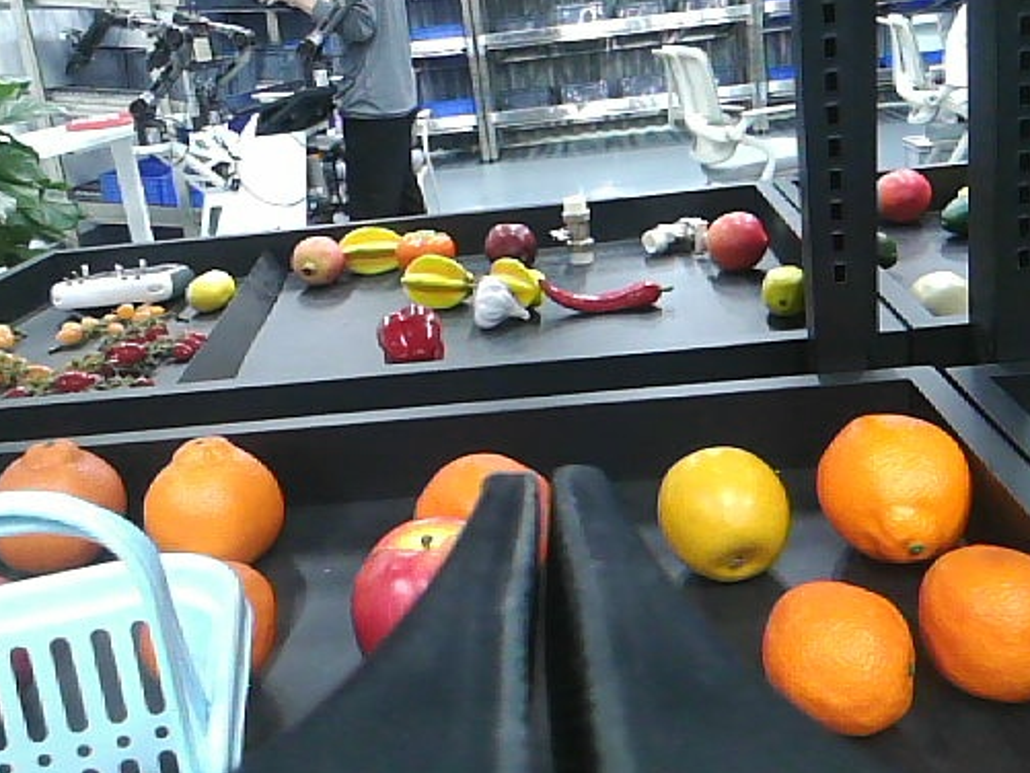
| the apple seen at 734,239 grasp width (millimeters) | 74 |
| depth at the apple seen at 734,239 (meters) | 1.295 |
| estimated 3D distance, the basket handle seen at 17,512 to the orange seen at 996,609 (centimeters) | 44.8 |
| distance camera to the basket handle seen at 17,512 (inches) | 13.3 |
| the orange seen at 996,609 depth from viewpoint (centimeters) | 52.1 |
